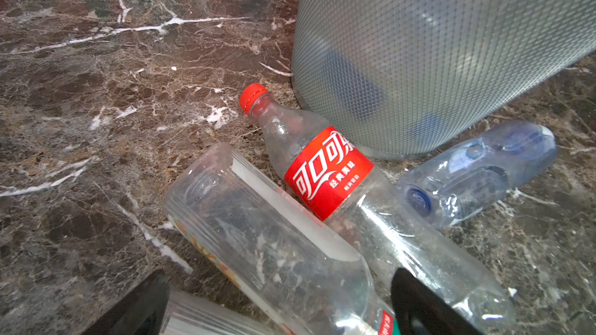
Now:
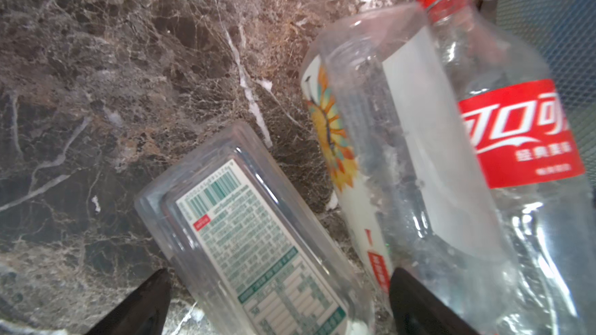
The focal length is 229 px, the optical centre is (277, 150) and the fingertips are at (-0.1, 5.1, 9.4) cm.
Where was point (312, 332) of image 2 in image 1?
out of view
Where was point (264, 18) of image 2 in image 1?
[145, 176]
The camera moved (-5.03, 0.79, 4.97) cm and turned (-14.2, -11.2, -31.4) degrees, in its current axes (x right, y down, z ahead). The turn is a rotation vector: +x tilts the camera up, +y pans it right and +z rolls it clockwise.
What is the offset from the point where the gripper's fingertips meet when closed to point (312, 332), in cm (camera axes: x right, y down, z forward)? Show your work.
In image 1: out of view, so can't triangulate
Depth by eye ≈ 8.2 cm
Right of the camera ≈ 1.3 cm
Down from the camera ≈ 6.2 cm
From the fingertips = (right, down, depth) - fingertips = (1.3, 6.2, 8.2) - (-0.1, 5.1, 9.4) = (1.4, 1.1, -1.2) cm
Between the fingers? yes
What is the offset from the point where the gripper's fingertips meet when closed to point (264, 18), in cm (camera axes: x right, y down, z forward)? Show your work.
In image 1: (145, 176)
Lens distortion: small
With the camera's turn undone = (145, 176) rotated by (14.2, 11.2, 31.4) degrees = (214, 64)
Shift in x = 214 - 264 = -50 px
Pixels from centre = 214 - 277 = -63 px
Depth = (focal length * move right - pixels from centre * move ahead) / shift = (229 * (-5.03) - (-63) * 4.97) / (-50) = (-1151.87 - (-313.11)) / (-50) = -838.76 / (-50) = 16.8 cm
Right of the camera ≈ -1.0 cm
Down from the camera ≈ -9.1 cm
From the fingertips = (right, down, depth) - fingertips = (-1.0, -9.1, 16.8) - (-0.1, 5.1, 9.4) = (-0.9, -14.2, 7.4) cm
Between the fingers? no
